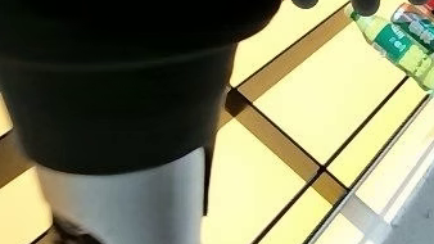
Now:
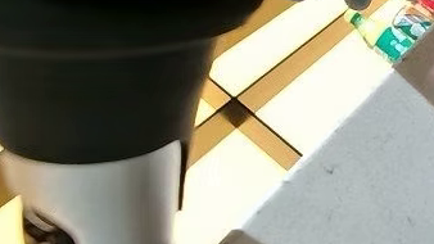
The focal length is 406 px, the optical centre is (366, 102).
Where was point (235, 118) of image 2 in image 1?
[232, 107]
